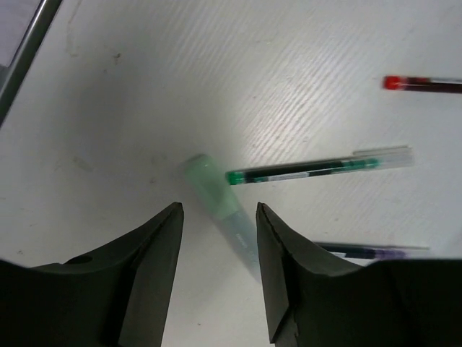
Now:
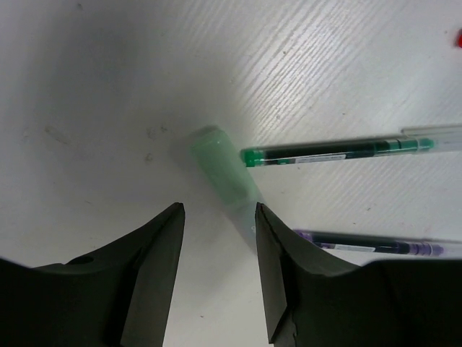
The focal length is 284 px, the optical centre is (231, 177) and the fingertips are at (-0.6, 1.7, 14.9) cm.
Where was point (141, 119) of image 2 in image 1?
[146, 150]
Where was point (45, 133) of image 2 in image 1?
[73, 163]
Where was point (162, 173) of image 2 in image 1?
[162, 192]
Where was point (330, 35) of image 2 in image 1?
[288, 83]
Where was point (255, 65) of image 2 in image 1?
[233, 107]
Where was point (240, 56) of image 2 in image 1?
[221, 101]
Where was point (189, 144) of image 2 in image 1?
[183, 168]
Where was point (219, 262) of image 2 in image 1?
[212, 270]
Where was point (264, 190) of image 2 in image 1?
[245, 204]
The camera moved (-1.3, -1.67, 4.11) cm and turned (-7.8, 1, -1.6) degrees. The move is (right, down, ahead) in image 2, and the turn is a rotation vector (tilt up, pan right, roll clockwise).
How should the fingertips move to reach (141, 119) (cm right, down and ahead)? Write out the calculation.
Match in image 1: (146, 150)
Lens distortion: small
Without the rotation = (146, 150) rotated by (7.8, -1, 1.6) degrees = (140, 107)
Shift in y = 107 - 119 = -12 px
Pixels from centre = 107 - 177 = -70 px
Depth = (focal length · move down - pixels from centre · move ahead) / shift = (284 · (-1.67) - (-70) · 4.11) / (-12) = (-474.28 - (-287.7)) / (-12) = -186.58 / (-12) = 15.5 cm
Right of the camera = (x - centre x) · depth / focal length = (141 - 231) · 15.5 / 284 = -4.9 cm
Down from the camera = (y - centre y) · depth / focal length = (119 - 177) · 15.5 / 284 = -3.2 cm
From the fingertips = (right, down, depth) - fingertips = (-4.9, -3.2, 15.5) - (-0.6, 1.7, 14.9) = (-4.3, -4.9, 0.6) cm
Would the fingertips close on that exact spot? no
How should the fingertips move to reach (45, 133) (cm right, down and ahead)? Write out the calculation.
Match in image 1: (73, 163)
Lens distortion: small
Without the rotation = (73, 163) rotated by (7.8, -1, 1.6) degrees = (65, 119)
Shift in x = 65 - 45 = 20 px
Pixels from centre = 65 - 231 = -166 px
Depth = (focal length · move right - pixels from centre · move ahead) / shift = (284 · (-1.3) - (-166) · 4.11) / 20 = (-369.2 - (-682.26)) / 20 = 313.06 / 20 = 15.7 cm
Right of the camera = (x - centre x) · depth / focal length = (45 - 231) · 15.7 / 284 = -10.3 cm
Down from the camera = (y - centre y) · depth / focal length = (133 - 177) · 15.7 / 284 = -2.4 cm
From the fingertips = (right, down, depth) - fingertips = (-10.3, -2.4, 15.7) - (-0.6, 1.7, 14.9) = (-9.7, -4.1, 0.8) cm
Would the fingertips close on that exact spot? no
